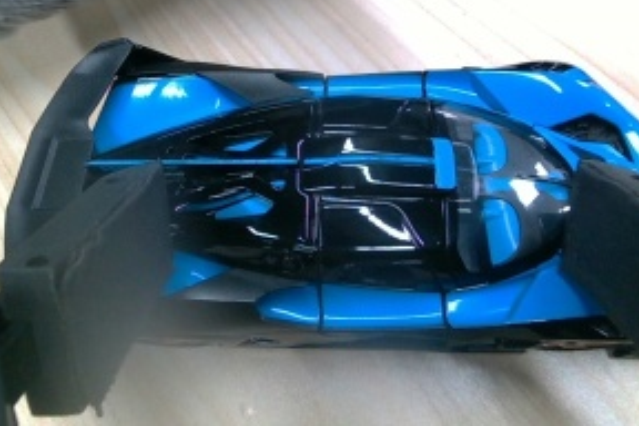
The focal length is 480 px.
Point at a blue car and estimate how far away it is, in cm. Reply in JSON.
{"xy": [367, 187], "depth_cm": 9.6}
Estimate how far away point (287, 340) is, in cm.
10.4
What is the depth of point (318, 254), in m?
0.095
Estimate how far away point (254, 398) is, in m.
0.111
